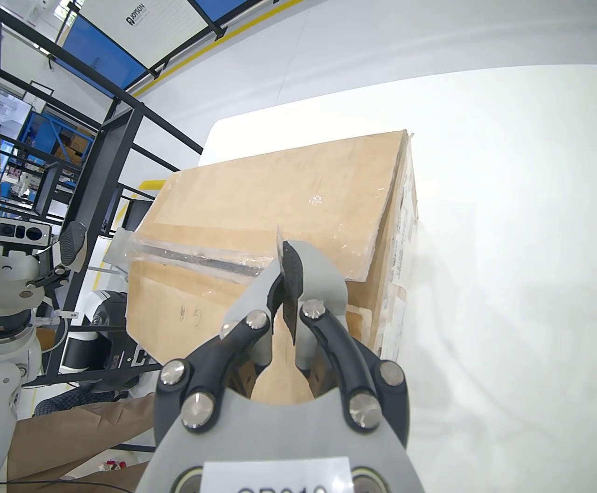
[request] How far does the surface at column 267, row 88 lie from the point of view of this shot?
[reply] 156.9 cm
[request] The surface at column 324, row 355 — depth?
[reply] 7.3 cm
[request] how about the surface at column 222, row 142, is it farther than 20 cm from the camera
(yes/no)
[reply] yes
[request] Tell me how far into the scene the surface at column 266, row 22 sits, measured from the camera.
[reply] 186.8 cm
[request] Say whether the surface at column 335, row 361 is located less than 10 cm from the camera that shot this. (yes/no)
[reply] yes
